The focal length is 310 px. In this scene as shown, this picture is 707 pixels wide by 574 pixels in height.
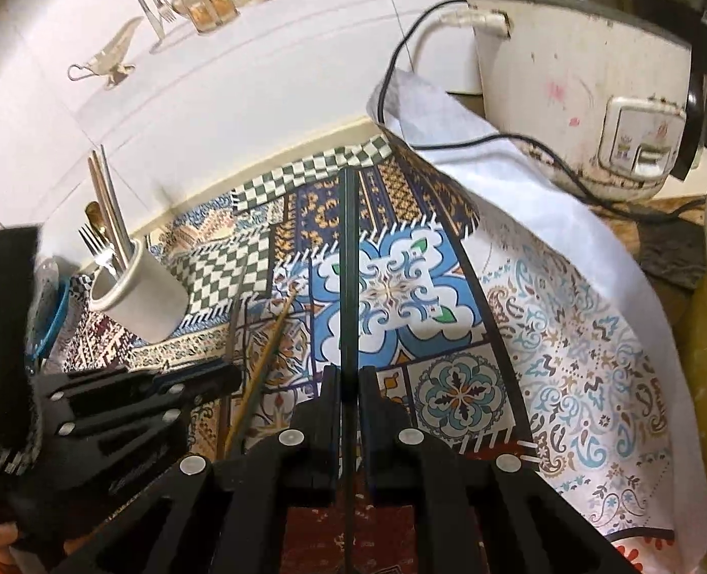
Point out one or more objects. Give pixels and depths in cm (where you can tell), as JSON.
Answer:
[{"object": "white rice cooker", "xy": [581, 81]}, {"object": "black cable", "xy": [480, 139]}, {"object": "white cup", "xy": [142, 299], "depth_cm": 26.5}, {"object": "white cloth", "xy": [454, 132], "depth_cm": 28.3}]

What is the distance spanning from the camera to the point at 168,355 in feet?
0.956

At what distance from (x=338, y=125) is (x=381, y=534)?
0.441 metres

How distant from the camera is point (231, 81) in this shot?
0.306m

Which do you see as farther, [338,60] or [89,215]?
[338,60]

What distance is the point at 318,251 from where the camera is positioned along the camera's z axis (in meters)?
0.310

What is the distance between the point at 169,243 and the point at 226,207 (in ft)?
0.374

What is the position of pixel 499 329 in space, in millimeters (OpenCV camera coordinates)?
(106, 30, 210)

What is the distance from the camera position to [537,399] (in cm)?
17.0

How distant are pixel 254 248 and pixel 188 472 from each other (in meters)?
0.309

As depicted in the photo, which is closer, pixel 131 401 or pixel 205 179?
pixel 131 401

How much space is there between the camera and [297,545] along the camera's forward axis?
0.157 meters

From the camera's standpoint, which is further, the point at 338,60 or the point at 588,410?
the point at 338,60

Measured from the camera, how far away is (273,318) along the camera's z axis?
0.900ft

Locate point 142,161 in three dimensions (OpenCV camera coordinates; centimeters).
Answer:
(-30.2, -18.7, 35.3)

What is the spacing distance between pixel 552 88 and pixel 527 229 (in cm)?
13.8

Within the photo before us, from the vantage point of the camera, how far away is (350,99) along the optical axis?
0.357 m

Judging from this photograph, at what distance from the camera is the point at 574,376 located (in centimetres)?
16.4
